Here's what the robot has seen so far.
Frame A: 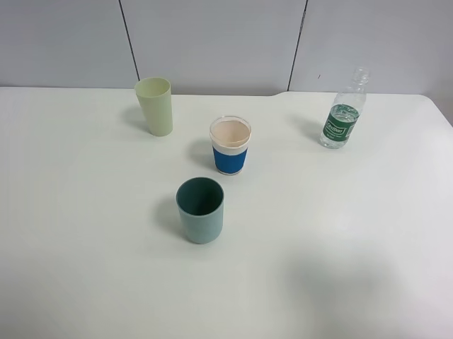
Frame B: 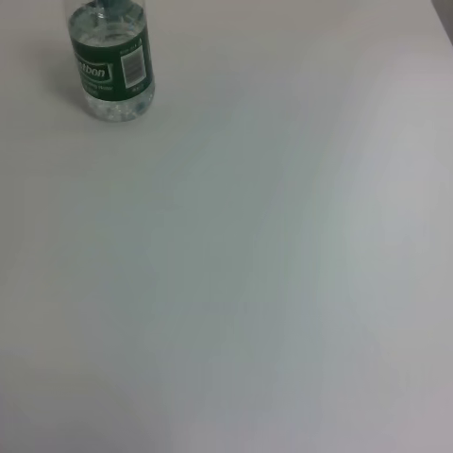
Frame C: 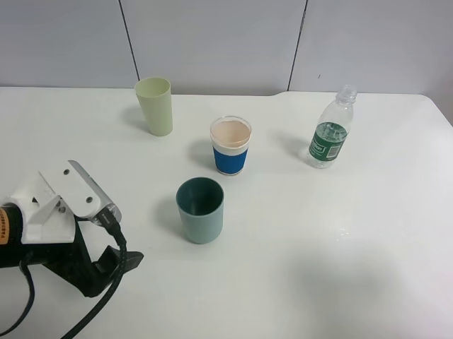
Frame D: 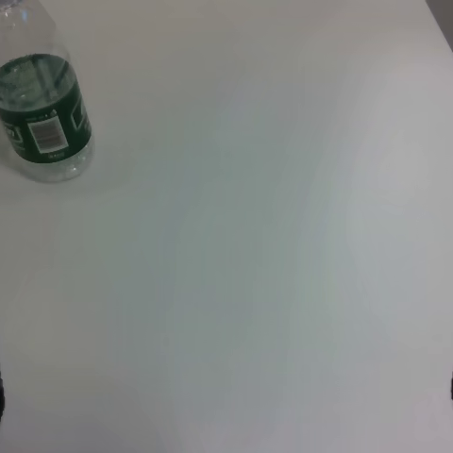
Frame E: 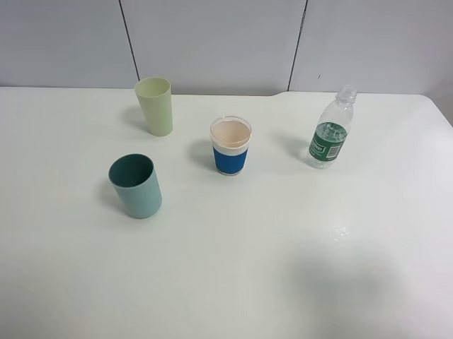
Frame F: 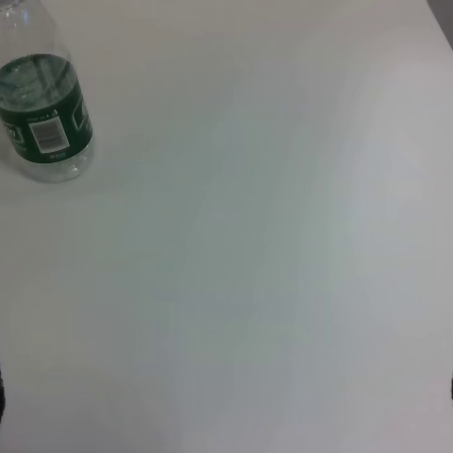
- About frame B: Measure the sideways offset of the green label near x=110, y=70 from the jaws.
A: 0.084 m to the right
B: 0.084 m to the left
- B
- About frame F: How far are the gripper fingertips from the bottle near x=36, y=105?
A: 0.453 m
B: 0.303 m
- B
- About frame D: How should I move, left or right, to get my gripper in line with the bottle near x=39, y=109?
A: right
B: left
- B
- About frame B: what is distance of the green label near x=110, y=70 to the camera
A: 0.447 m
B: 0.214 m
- A
